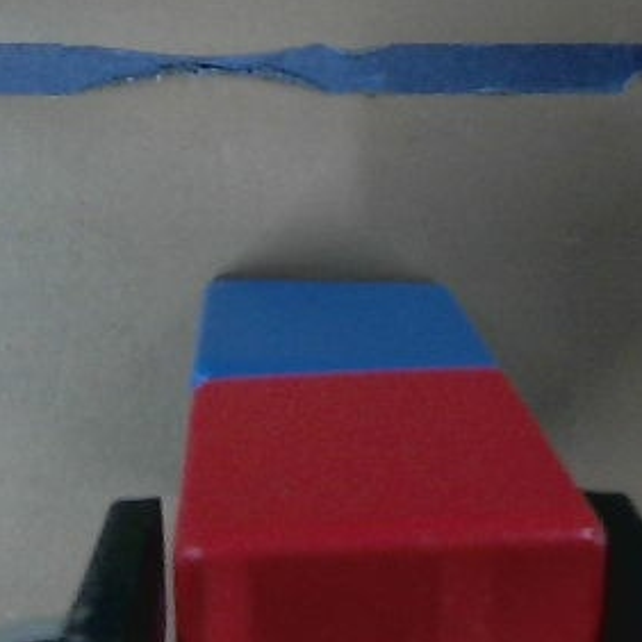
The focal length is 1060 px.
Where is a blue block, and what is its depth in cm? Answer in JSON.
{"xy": [267, 328], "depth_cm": 18.6}
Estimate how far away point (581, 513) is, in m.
0.130
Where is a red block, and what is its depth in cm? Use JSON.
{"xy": [388, 549], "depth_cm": 12.5}
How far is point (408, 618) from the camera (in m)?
0.127
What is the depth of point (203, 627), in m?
0.125
